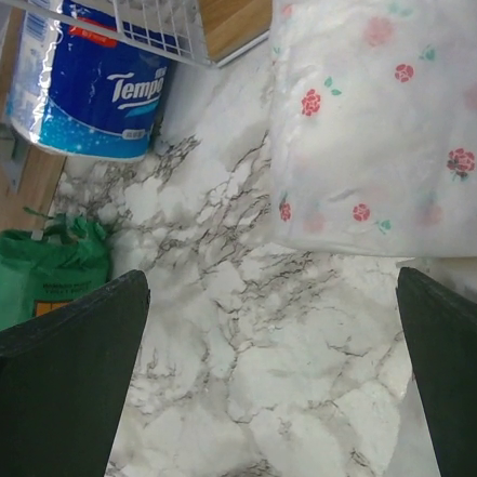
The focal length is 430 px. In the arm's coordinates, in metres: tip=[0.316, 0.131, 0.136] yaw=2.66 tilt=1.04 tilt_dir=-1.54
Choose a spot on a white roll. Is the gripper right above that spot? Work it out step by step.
White roll: pixel (407, 69)
Spot straight below the gripper: (415, 252)
Gap right in the image ≈ 0.043 m
Gap up in the image ≈ 0.069 m
Image right, in the arm's axes = (cos(yaw), sin(yaw)) = (cos(2.66), sin(2.66)) = (-0.886, 0.463)
Image up, in the arm's axes = (-sin(yaw), cos(yaw)) = (-0.463, -0.886)
Move = gap right · image right + gap up · image up = 0.043 · (-0.886, 0.463) + 0.069 · (-0.463, -0.886) = (-0.070, -0.041) m
New position = tip + move = (0.316, 0.131) + (-0.070, -0.041) = (0.246, 0.090) m
Length of the move = √((-0.070)² + (-0.041)²) = 0.081 m
Lined up (within 0.02 m)? 0.081 ≥ 0.02, so no
